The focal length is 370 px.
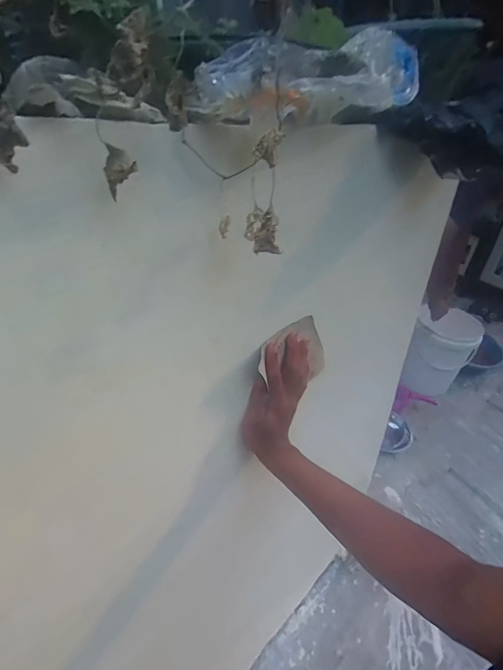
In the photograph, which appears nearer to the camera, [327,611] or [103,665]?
[103,665]

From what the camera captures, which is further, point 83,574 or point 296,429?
point 296,429

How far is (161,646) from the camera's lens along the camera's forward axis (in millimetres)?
469

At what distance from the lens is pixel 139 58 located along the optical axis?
207 millimetres

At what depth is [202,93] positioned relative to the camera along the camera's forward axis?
0.28m

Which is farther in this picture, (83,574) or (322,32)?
(83,574)

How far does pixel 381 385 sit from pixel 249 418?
1.872 feet

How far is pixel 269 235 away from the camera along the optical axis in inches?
11.72

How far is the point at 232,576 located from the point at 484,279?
2.59 meters

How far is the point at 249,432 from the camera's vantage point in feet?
1.64

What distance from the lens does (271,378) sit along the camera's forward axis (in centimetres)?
48.2

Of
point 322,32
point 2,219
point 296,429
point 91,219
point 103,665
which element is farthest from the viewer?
point 296,429

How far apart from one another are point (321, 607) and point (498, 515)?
0.80 metres

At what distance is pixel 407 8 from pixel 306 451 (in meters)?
0.96

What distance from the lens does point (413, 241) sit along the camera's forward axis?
0.66 m

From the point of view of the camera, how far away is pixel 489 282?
2468 mm

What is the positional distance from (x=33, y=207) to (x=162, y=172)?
95 millimetres

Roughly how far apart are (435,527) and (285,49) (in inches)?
62.26

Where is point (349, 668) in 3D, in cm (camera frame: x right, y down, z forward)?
(28.5, 97.0, 108.8)

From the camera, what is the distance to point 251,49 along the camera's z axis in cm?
28.6

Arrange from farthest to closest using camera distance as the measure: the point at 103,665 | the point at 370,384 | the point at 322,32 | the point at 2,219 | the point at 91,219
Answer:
the point at 370,384, the point at 103,665, the point at 322,32, the point at 91,219, the point at 2,219

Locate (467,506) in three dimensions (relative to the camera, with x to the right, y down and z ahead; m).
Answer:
(0.843, 0.669, 1.459)

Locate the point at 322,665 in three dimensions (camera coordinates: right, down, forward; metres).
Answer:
(0.206, 0.964, 1.090)
